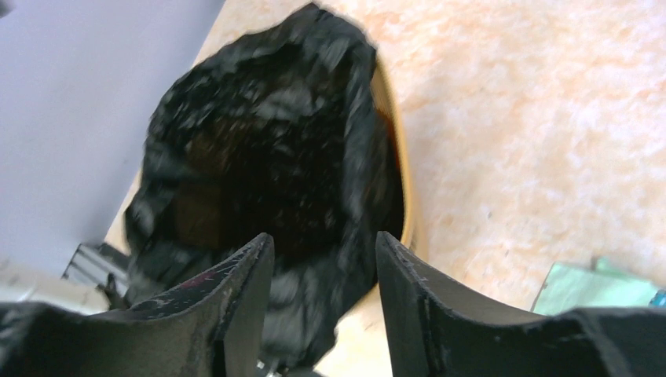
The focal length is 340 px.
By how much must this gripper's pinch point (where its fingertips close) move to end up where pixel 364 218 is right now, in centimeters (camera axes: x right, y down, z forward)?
(2.4, -0.2, 7.1)

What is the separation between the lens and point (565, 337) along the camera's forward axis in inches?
1.37

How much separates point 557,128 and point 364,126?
395mm

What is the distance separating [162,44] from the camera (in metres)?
0.802

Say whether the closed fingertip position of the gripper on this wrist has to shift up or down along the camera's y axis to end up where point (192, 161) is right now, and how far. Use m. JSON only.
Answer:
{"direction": "up", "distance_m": 0.051}

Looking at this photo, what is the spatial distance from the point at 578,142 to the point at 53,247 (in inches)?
39.43

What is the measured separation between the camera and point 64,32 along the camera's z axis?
63.6 cm

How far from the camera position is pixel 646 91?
45.6cm

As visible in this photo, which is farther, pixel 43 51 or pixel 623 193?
pixel 43 51

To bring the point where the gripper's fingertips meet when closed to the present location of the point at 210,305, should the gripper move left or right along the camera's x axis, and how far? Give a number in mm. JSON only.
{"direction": "left", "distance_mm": 23}

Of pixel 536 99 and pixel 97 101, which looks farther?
pixel 97 101

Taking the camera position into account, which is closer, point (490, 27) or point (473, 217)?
point (473, 217)

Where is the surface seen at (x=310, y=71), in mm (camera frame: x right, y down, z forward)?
(-18, -95, 271)

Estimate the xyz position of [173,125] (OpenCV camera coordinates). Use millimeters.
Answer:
(-161, -66, 340)

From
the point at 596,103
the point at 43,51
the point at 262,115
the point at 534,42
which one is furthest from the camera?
the point at 43,51

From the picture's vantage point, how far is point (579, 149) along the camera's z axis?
46.4cm

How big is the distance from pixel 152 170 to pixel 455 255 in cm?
39.6

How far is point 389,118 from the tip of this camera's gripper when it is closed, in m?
0.133

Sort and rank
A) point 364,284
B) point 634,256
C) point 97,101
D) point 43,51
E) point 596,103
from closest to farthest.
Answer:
point 364,284 → point 634,256 → point 596,103 → point 43,51 → point 97,101

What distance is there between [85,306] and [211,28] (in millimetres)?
677

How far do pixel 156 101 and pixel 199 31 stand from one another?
21.7cm

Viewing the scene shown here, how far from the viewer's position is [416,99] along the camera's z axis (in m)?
0.577

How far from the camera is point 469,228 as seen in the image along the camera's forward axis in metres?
0.485

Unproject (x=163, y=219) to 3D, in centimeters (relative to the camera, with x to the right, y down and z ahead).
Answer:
(-15.5, 2.6, 31.0)

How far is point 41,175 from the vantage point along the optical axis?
672 millimetres

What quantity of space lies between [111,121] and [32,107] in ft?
0.465

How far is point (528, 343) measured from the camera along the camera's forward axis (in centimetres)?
4.1
